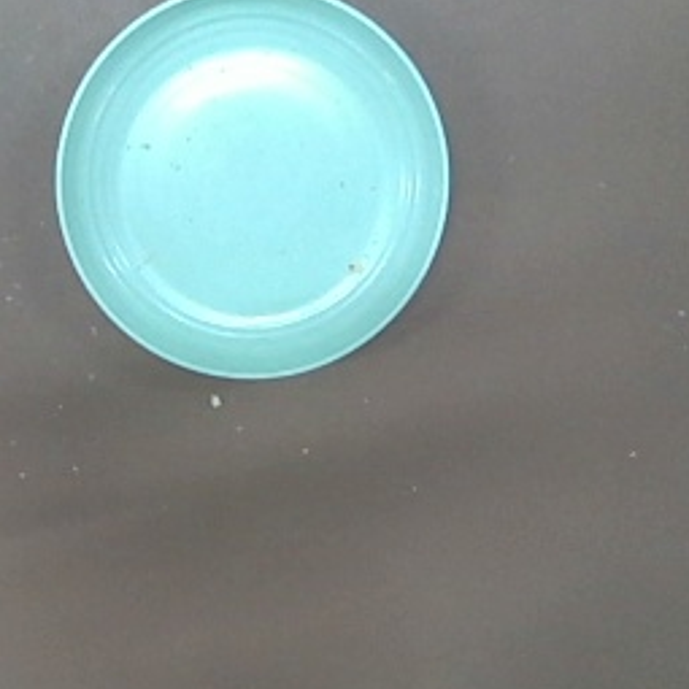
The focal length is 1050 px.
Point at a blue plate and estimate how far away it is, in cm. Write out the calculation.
Position in the image: (252, 152)
Edges: (58, 179), (447, 179)
Size in pixels = 447 - 58 = 389 px
Real size: about 19.7 cm
Distance from the camera = focal length * real size / size in pixels = 1050 * 19.7 / 389 = 53.2 cm
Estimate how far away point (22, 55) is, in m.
0.54
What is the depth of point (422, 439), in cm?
58.8
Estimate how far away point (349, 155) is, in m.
0.54
